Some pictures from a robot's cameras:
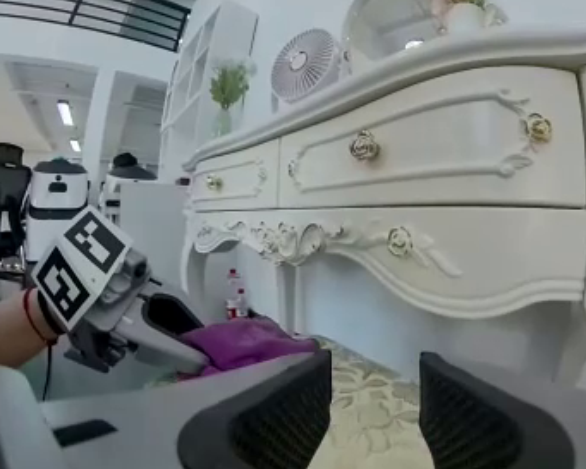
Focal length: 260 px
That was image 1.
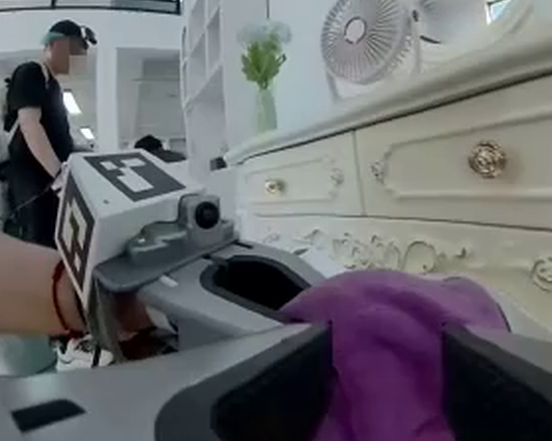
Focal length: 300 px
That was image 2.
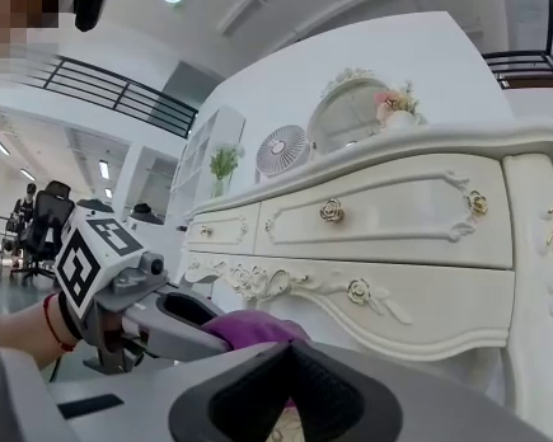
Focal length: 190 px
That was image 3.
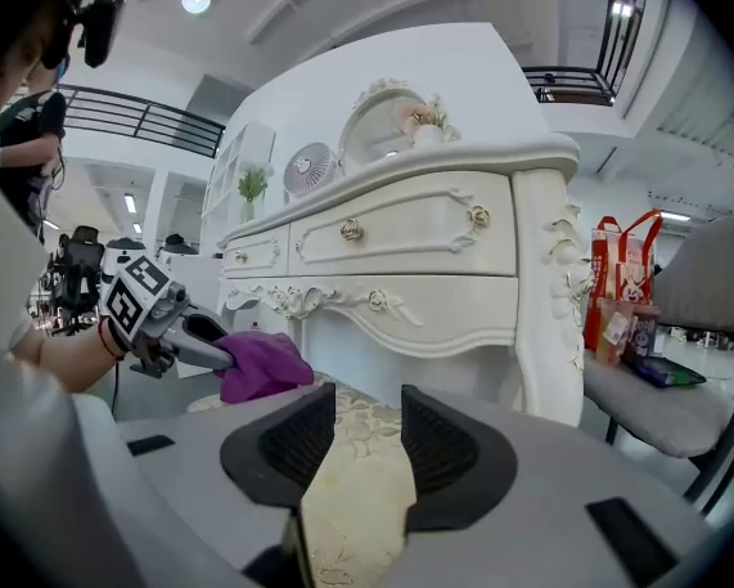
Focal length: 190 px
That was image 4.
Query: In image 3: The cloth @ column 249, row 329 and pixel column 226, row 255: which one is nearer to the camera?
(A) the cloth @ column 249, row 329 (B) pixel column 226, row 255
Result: A
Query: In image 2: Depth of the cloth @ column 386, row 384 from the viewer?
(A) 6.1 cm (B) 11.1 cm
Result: B
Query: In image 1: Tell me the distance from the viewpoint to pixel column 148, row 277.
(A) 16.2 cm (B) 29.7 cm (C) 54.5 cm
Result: B
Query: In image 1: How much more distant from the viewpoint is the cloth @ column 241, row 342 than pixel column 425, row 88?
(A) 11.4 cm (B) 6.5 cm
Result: B
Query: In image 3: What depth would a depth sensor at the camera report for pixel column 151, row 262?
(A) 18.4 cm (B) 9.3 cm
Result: A
